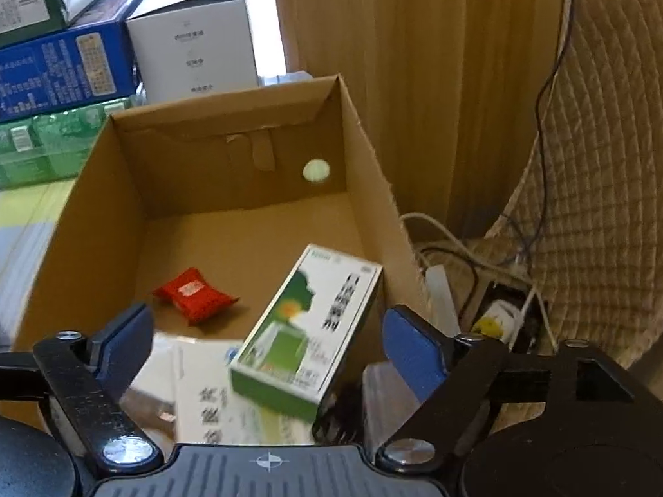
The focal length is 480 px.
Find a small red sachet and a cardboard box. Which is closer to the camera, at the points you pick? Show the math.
Small red sachet: pixel (189, 293), depth ≈ 37.5 cm
Cardboard box: pixel (189, 29), depth ≈ 49.0 cm
Compare the depths: 37.5 < 49.0
Closer to the camera: small red sachet
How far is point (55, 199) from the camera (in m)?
0.551
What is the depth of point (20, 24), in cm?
45.4
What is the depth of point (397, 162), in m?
0.846
